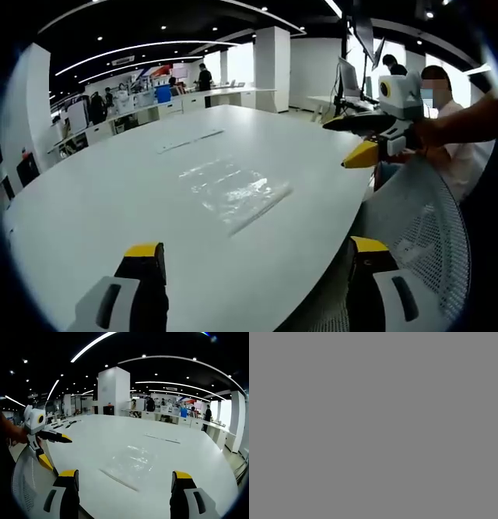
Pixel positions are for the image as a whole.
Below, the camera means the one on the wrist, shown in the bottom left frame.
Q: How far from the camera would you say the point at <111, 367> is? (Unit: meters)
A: 2.415 m
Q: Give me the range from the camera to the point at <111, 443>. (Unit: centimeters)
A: 48.7 cm
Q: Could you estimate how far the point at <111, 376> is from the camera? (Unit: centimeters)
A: 247.3 cm
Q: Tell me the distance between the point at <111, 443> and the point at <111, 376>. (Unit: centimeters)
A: 293.3 cm
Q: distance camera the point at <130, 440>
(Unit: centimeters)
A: 53.1 cm
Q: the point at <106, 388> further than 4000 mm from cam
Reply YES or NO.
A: NO
